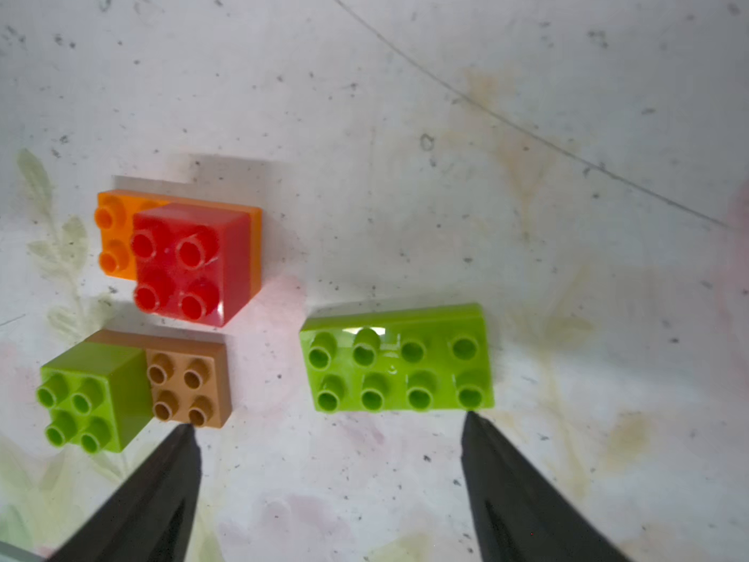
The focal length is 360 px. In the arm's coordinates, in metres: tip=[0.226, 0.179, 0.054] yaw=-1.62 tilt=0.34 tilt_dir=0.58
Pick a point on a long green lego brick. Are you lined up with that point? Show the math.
Long green lego brick: at (403, 360)
Spot straight below the gripper: (349, 372)
Gap right in the image ≈ 0.019 m
Gap up in the image ≈ 0.008 m
Image right, in the arm's axes = (cos(yaw), sin(yaw)) = (cos(-1.62), sin(-1.62)) = (-0.049, -0.999)
Image up, in the arm's axes = (-sin(yaw), cos(yaw)) = (0.999, -0.049)
Move = gap right · image right + gap up · image up = 0.019 · (-0.049, -0.999) + 0.008 · (0.999, -0.049) = (0.007, -0.019) m
Target = tip + move = (0.226, 0.179) + (0.007, -0.019) = (0.233, 0.160) m
Length of the move = √(0.007² + (-0.019)²) = 0.02025 m
Lined up (within 0.02 m)? 0.02025 ≥ 0.02, so no
